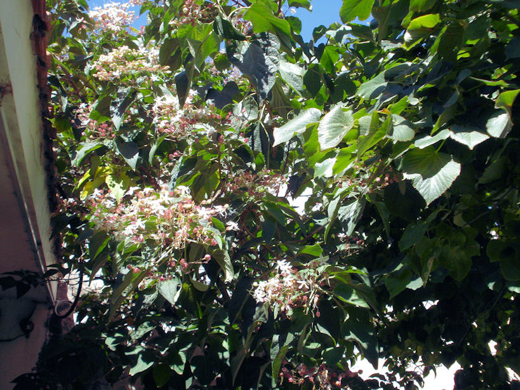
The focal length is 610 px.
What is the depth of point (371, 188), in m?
1.30
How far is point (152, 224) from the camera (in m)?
1.27
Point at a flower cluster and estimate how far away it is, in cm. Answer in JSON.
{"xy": [153, 218], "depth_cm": 128.1}
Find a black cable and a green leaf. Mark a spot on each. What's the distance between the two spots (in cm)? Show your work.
Black cable: at (75, 298), depth ~ 175.0 cm
Green leaf: at (257, 60), depth ~ 125.7 cm
Difference across the image ~ 77.1 cm
Depth difference = 175.0 - 125.7 = 49.3 cm
Distance = sqrt(difference across the image**2 + depth difference**2) = sqrt(77.1**2 + 49.3**2) = 91.5 cm
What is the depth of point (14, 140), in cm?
134.0
